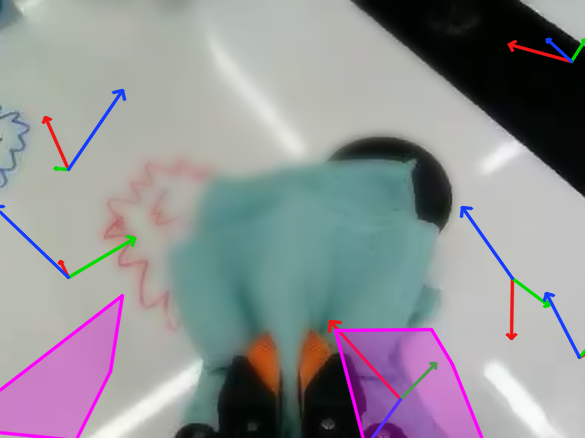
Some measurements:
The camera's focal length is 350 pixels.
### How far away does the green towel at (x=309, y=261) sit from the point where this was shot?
~19.4 cm.

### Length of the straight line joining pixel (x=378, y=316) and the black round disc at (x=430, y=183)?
~10.3 cm.

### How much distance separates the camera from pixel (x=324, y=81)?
~29.1 cm.

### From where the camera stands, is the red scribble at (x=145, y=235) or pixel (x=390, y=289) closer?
Pixel (x=390, y=289).

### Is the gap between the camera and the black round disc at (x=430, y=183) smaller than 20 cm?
No.

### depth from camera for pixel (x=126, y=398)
~19.8 cm.

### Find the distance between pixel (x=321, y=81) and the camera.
~29.1 cm.

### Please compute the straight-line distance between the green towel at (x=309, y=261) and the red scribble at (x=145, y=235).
~12.4 cm.

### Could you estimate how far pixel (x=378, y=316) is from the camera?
~19.0 cm.

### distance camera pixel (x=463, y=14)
~31.6 cm.

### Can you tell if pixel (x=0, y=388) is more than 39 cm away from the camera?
No.

